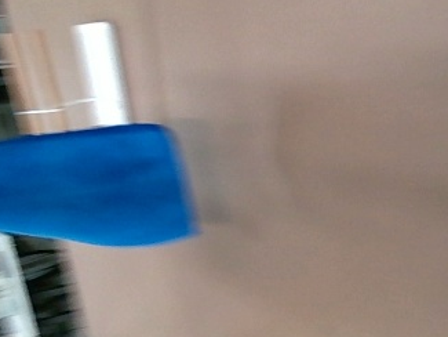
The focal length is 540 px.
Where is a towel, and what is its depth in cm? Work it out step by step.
Position in the image: (50, 195)
Edge pixels: (28, 136), (39, 236)
Apparent span = √((39 − 28)² + (236 − 136)²) = 101 px
Real span ≈ 11.3 cm
Distance from the camera = focal length × real span / apparent span = 540 × 11.3 / 101 = 60.4 cm
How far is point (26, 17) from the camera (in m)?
1.184
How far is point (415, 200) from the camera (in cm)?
46.0
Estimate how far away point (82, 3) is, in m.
0.915
